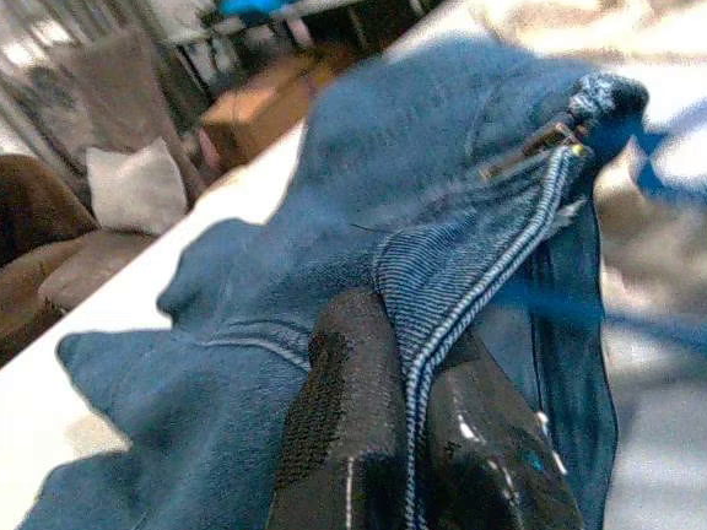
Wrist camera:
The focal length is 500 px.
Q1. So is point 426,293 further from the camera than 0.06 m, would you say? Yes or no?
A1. Yes.

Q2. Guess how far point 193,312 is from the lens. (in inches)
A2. Around 13.0 in.

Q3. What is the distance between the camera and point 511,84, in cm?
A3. Around 11.9 cm.

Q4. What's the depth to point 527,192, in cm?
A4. Around 9.3 cm.

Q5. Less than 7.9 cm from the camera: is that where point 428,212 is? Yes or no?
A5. No.

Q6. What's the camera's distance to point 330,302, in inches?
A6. Around 3.2 in.

